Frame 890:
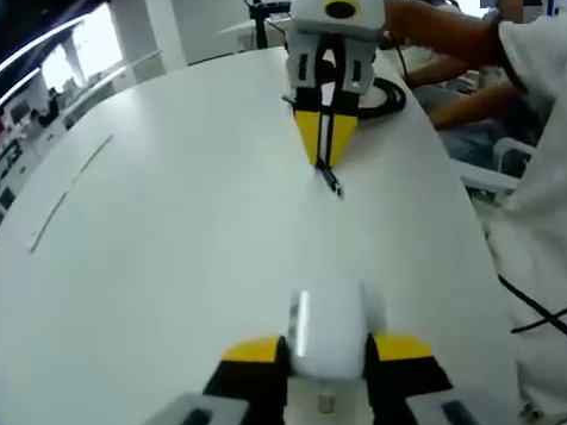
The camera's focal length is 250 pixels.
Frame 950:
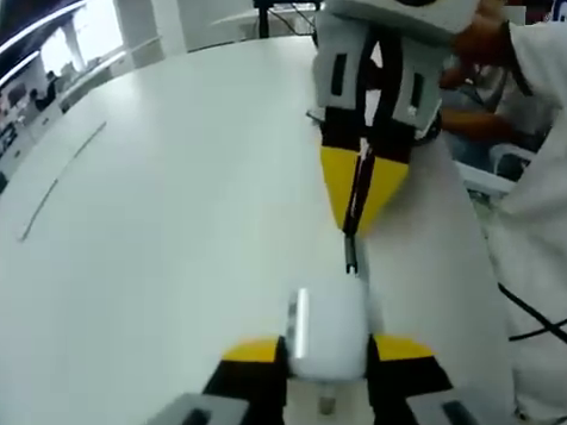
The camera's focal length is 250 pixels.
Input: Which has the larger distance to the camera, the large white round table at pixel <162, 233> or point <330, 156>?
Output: the large white round table at pixel <162, 233>
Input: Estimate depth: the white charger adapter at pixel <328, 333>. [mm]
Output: ~92 millimetres
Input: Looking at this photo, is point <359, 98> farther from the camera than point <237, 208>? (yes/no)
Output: no
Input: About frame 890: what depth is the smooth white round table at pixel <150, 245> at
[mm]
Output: ~202 millimetres
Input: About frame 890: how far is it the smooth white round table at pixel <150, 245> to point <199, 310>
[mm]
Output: ~86 millimetres
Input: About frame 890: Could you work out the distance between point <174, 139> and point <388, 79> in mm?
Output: ~356 millimetres
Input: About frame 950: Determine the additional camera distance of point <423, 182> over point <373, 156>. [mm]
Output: ~49 millimetres
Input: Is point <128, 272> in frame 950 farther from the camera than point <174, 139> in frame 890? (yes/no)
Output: no
